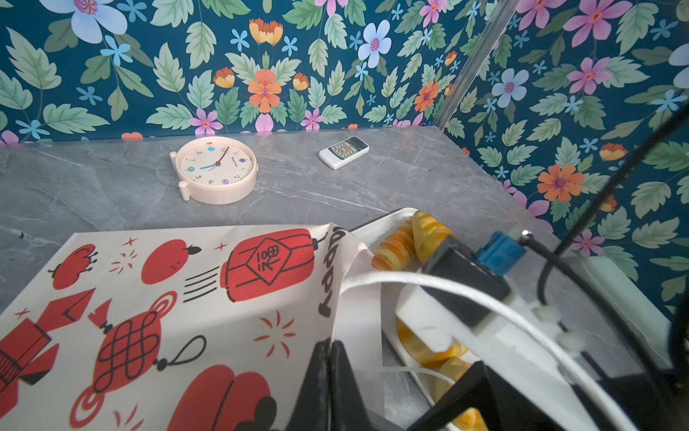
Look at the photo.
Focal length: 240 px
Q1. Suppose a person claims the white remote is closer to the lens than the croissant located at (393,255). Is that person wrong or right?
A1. wrong

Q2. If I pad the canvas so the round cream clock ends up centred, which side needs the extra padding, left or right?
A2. left

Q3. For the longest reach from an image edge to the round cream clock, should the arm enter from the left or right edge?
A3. right

